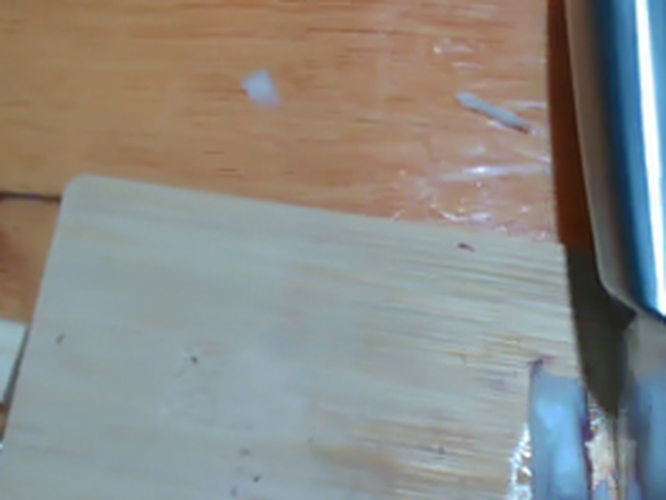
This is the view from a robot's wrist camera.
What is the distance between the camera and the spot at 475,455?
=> 25.4 centimetres.
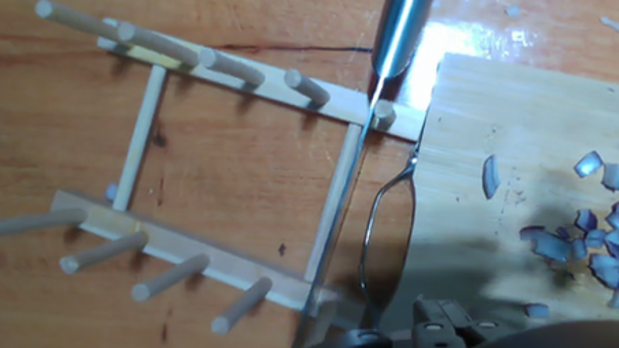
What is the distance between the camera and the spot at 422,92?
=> 38.4 centimetres.
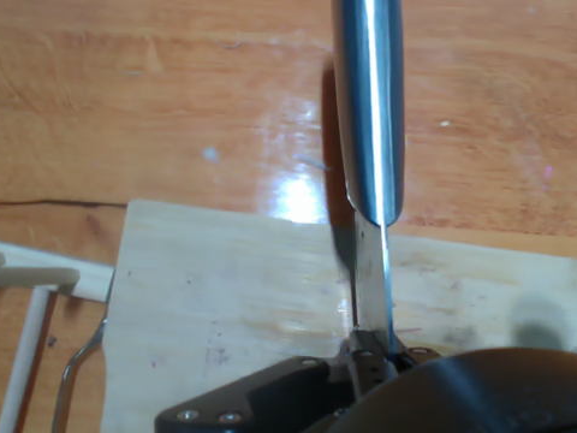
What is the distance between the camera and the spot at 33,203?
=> 31.5 centimetres.
